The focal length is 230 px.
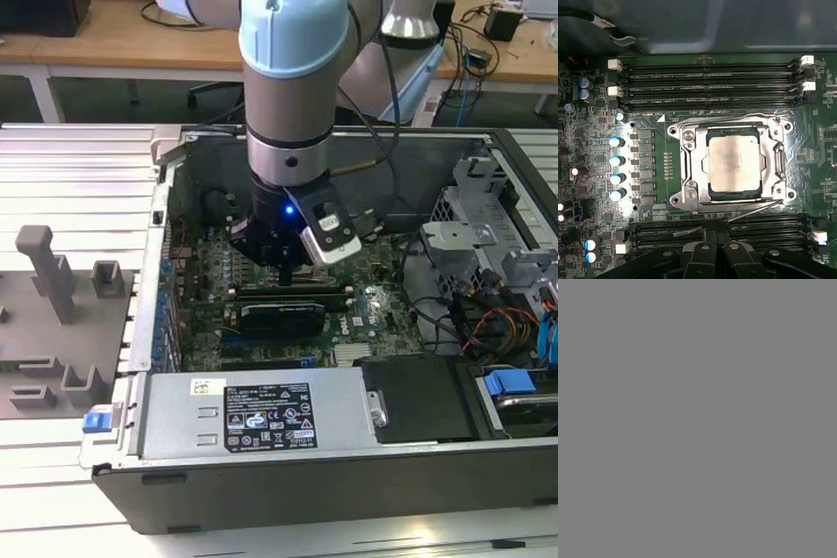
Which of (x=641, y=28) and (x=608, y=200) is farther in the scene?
(x=608, y=200)

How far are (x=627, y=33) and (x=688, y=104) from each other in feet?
0.224

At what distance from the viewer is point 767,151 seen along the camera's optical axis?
0.184 metres

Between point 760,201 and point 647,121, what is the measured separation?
11.2 cm

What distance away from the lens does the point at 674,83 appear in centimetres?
18.9

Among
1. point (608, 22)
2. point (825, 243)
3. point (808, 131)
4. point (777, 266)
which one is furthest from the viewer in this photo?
point (808, 131)

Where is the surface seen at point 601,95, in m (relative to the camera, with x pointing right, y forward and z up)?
(-0.078, 0.189, 0.036)

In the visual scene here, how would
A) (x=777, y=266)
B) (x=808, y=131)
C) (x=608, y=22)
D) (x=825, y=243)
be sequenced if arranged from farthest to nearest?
(x=808, y=131)
(x=825, y=243)
(x=608, y=22)
(x=777, y=266)

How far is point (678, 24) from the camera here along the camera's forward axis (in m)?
0.156

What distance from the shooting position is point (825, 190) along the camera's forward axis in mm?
190

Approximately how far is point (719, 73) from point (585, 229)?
166mm

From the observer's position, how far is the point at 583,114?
18.8 centimetres

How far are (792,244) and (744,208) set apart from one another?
1.92 inches

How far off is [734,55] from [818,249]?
167 millimetres

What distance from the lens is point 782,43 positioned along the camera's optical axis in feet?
0.598

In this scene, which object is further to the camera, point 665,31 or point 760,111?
point 760,111

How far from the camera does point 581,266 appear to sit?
0.181 metres

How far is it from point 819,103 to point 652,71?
14.3cm

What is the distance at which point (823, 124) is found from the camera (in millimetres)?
193

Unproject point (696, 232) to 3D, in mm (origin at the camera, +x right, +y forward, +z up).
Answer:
(-1, 182, -74)

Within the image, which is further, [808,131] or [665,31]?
[808,131]

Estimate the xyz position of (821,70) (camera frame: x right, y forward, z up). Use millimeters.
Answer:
(107, 196, 59)

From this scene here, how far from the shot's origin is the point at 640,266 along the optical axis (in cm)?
9.7
